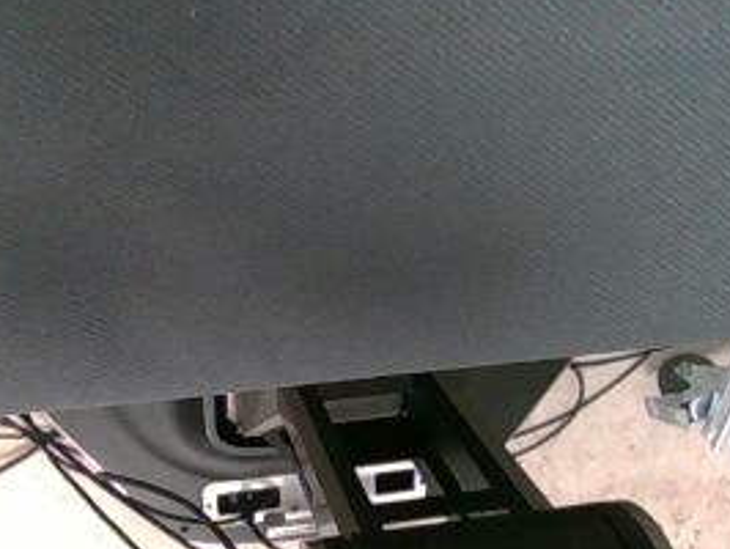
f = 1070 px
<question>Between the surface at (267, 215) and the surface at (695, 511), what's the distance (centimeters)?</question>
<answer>148.9 cm</answer>
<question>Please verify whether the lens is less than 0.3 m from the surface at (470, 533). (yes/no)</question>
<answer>No</answer>
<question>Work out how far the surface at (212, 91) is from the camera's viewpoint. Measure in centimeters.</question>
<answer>15.6 cm</answer>
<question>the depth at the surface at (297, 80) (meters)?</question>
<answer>0.158 m</answer>
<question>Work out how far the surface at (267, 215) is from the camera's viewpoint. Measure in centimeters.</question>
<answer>16.9 cm</answer>
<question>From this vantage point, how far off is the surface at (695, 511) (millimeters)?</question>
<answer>1539 mm</answer>
